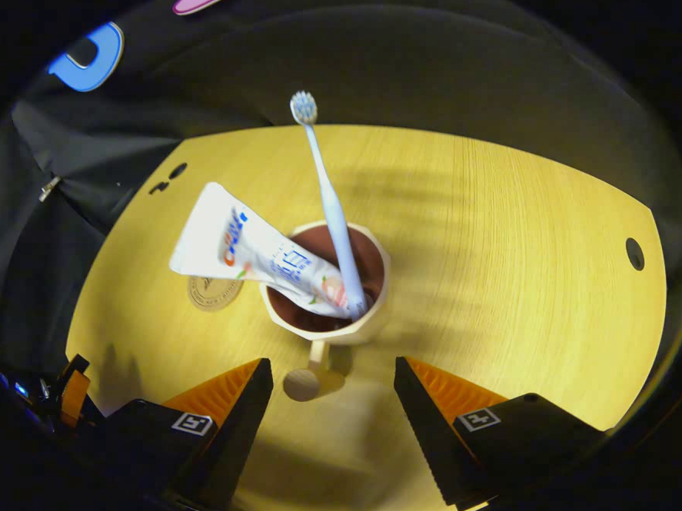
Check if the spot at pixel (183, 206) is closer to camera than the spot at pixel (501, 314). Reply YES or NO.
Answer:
NO
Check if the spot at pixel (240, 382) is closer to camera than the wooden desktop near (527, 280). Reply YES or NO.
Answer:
YES
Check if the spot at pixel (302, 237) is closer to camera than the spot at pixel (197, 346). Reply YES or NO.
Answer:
YES
